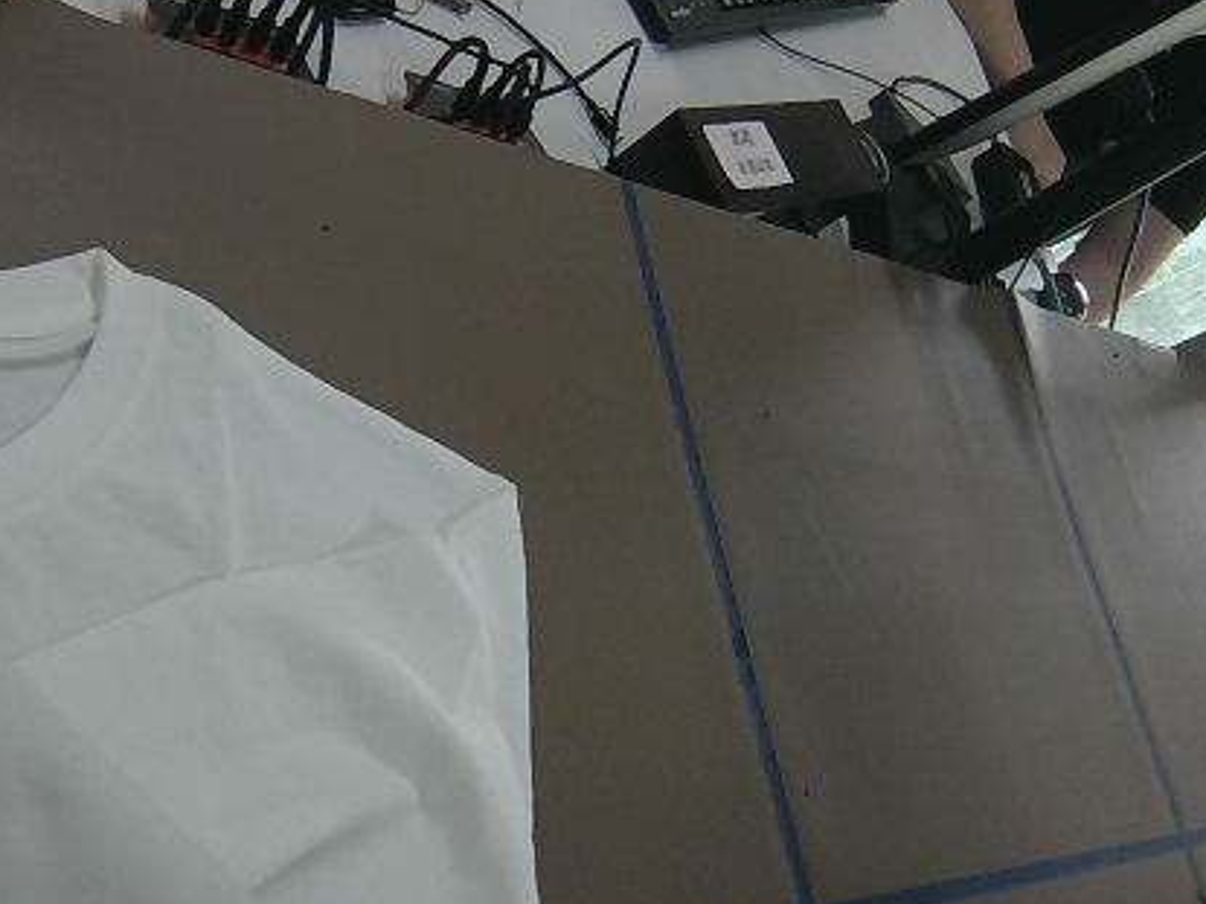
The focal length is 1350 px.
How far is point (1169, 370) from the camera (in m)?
1.154
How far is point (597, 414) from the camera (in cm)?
65.7
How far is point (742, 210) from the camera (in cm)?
87.3
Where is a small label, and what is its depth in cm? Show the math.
Location: (751, 161)
Opposite edges: (731, 122), (764, 187)
Apparent size = √((764 - 731)² + (187 - 122)²) = 73 px
Actual size ≈ 5.0 cm
Depth = focal length · actual size / apparent size = 1350 · 5.0 / 73 = 92.5 cm
